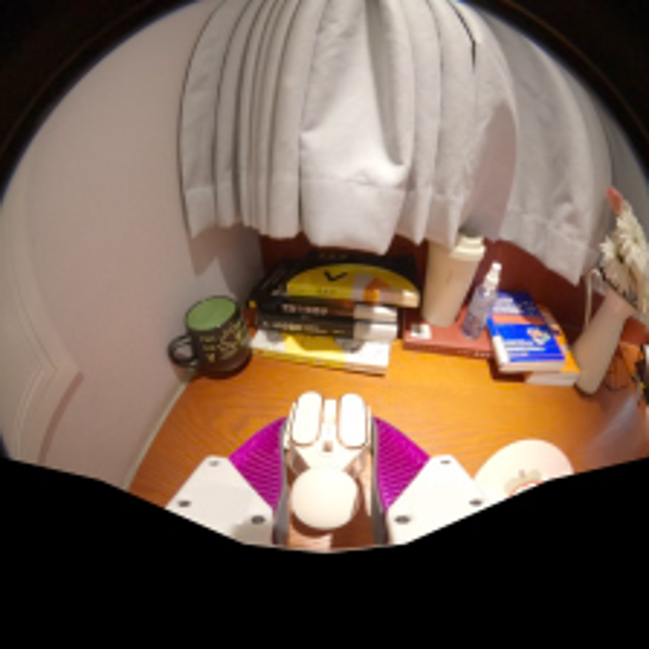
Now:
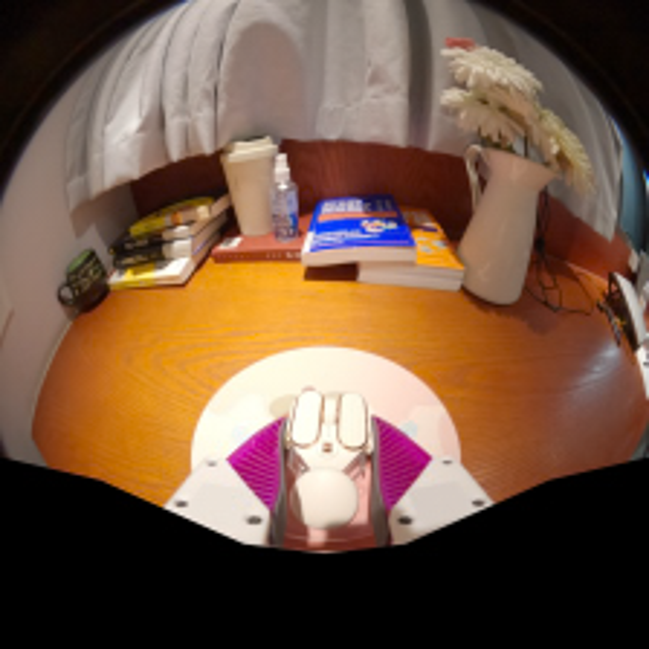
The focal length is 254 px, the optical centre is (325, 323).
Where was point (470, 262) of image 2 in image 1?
[582, 366]
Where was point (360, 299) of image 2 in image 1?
[529, 399]
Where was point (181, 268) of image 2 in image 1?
[384, 356]
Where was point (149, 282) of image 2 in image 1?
[332, 363]
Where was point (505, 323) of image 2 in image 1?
[590, 407]
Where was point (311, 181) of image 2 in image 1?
hidden
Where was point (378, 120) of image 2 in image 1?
[567, 258]
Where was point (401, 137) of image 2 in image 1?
[577, 278]
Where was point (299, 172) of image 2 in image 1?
hidden
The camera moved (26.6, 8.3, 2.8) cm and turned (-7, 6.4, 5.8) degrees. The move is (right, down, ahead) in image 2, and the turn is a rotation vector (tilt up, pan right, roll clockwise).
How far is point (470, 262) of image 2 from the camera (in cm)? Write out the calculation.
In image 1: (582, 366)
Lens distortion: too large to triangulate
Depth ≈ 30.4 cm
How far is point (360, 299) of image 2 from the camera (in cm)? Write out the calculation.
In image 1: (529, 399)
Lens distortion: too large to triangulate
Depth ≈ 31.7 cm
